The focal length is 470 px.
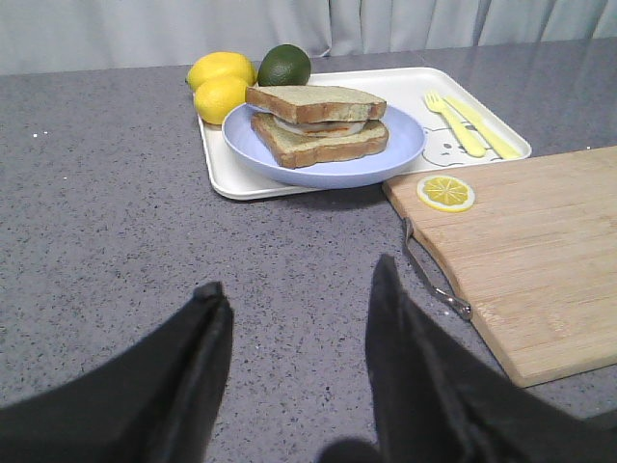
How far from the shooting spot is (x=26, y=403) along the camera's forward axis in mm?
66

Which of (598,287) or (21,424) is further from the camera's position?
(598,287)

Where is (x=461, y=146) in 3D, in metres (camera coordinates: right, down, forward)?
(0.186, -0.078, 0.581)

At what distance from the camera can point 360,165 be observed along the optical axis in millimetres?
508

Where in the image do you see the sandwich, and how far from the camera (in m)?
(318,120), 0.479 m

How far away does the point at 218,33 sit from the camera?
0.73 m

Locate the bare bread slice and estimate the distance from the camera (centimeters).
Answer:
[313, 99], 48.7 centimeters

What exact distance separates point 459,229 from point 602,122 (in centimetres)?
37.1

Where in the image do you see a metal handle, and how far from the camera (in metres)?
(446, 295), 0.384 metres

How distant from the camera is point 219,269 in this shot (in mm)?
407

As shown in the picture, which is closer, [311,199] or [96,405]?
[96,405]

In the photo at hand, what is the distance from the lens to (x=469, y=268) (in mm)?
397

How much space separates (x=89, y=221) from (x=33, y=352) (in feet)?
0.47

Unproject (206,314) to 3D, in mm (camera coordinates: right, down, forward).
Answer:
(-22, 22, 99)

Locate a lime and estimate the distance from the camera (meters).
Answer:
(284,65), 0.614 meters

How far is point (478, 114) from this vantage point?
0.64 m

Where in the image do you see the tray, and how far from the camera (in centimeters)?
[219,167], 52.2 centimeters

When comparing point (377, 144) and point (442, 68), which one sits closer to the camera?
point (377, 144)

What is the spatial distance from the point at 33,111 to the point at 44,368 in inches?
15.69

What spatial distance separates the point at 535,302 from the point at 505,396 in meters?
0.34

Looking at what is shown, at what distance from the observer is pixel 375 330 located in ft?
0.39

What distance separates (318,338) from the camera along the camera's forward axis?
0.36 metres
